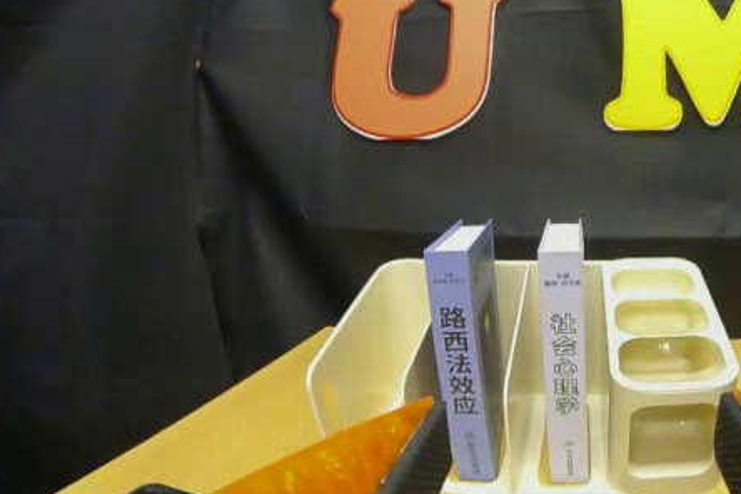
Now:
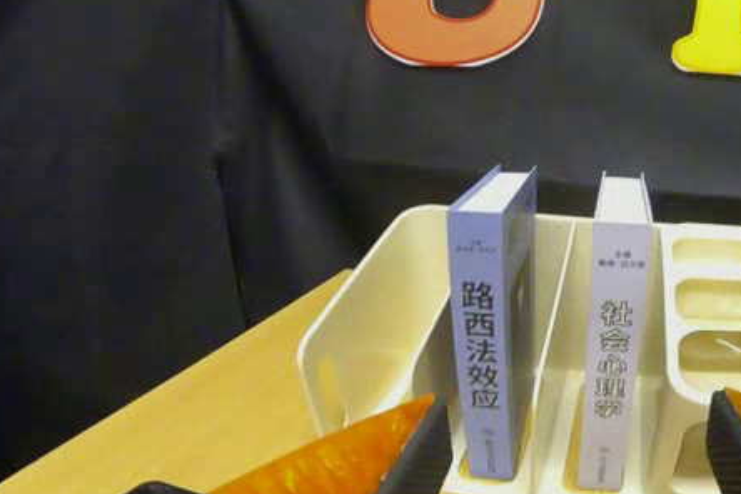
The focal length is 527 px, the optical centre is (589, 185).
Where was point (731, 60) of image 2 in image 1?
[656, 117]
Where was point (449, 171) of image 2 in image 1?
[414, 232]
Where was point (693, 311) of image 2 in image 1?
[632, 327]
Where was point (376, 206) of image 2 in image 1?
[350, 268]
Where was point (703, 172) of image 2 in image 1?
[638, 217]
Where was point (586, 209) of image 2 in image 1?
[535, 253]
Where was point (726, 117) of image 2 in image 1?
[656, 167]
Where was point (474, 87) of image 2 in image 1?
[433, 157]
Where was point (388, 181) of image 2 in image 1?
[359, 244]
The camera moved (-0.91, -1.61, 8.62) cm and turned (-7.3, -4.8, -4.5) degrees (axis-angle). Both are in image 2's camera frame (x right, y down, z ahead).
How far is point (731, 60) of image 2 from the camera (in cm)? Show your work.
Match in image 1: (656, 117)
Lens distortion: too large to triangulate
Depth by eye: about 62.3 cm
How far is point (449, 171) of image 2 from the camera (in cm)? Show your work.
Match in image 1: (414, 232)
Lens distortion: too large to triangulate
Depth by eye: about 68.1 cm
